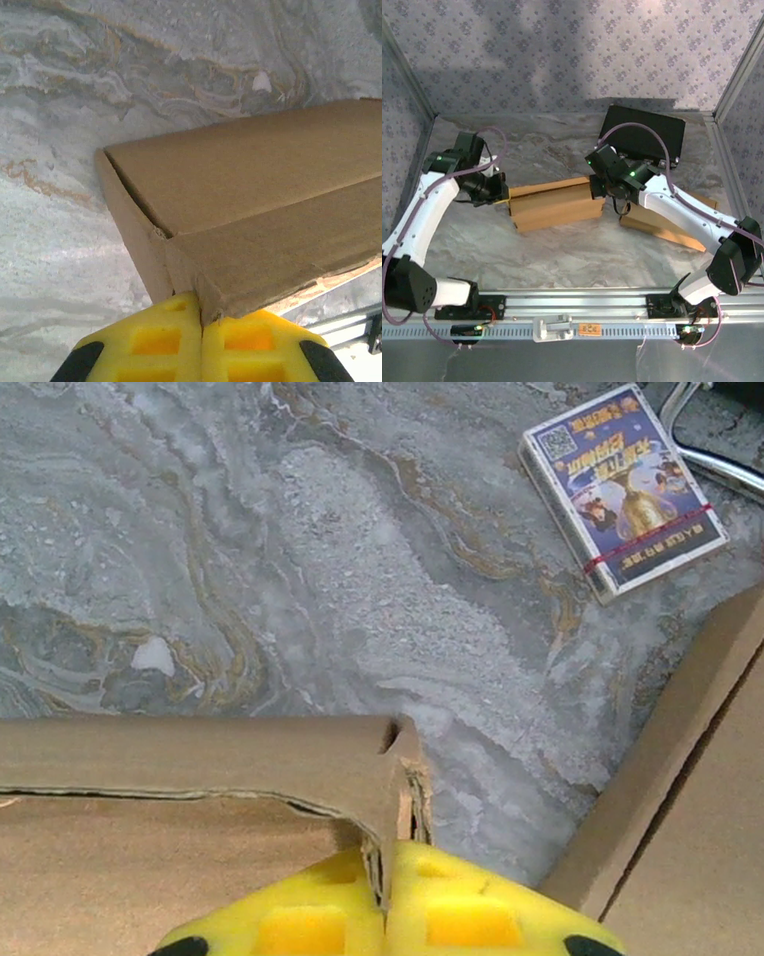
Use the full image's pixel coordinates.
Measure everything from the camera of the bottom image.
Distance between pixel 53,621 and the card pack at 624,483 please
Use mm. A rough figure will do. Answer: 281
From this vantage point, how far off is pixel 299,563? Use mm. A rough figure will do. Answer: 282
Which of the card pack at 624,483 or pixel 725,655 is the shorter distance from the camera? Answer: pixel 725,655
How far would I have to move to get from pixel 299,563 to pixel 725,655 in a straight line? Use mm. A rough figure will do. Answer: 188
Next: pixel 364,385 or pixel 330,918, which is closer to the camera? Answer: pixel 330,918
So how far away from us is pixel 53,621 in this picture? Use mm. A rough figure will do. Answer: 282
